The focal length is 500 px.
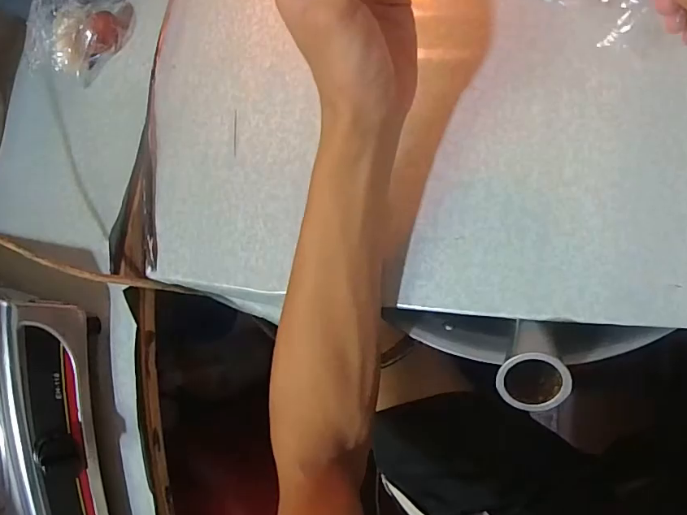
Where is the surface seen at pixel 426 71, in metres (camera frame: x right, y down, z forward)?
(0.054, -0.135, 0.343)

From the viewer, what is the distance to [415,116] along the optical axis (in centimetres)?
34.5

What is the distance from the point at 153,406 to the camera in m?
0.454

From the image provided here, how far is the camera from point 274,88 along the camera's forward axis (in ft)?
1.295

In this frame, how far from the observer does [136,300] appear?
1.454 feet

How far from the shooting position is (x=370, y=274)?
0.318 meters

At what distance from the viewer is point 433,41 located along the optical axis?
1.125 feet

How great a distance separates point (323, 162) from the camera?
0.284 metres

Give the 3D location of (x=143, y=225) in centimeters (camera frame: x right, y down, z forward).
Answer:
(-19.0, -2.7, 43.9)

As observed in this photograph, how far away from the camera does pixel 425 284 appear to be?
1.119ft

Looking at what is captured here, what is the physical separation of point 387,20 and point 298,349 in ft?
0.689

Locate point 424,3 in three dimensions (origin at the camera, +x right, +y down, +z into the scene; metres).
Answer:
(0.050, -0.194, 0.347)

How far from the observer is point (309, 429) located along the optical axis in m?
0.330

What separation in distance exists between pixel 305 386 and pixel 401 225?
128mm

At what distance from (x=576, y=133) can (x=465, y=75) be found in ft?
0.297
